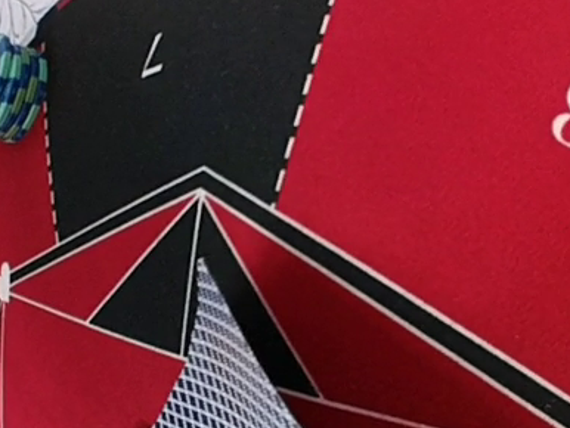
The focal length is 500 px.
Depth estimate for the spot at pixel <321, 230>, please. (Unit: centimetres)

10.6 cm.

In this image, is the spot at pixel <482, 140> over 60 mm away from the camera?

Yes.

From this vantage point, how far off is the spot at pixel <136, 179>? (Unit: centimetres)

13.9 cm.

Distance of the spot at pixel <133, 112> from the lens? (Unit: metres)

0.144 m.

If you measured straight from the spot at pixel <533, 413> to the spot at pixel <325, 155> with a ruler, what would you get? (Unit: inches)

2.6 in.

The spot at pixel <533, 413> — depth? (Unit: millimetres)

77 mm.

